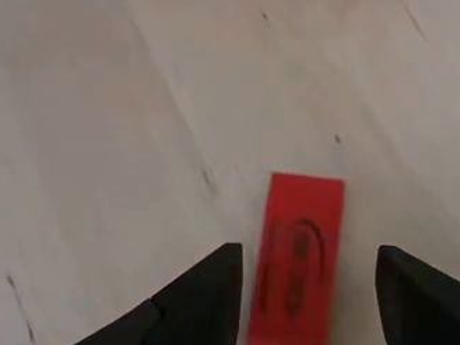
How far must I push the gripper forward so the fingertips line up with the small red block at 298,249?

0.9 cm

